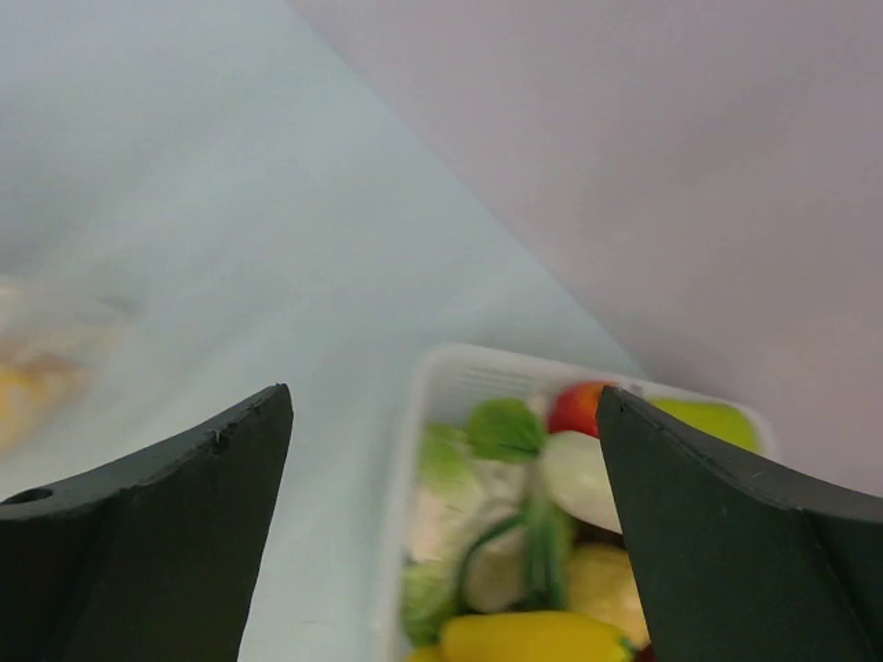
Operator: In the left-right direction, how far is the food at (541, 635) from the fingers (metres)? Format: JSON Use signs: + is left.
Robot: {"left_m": -0.054}
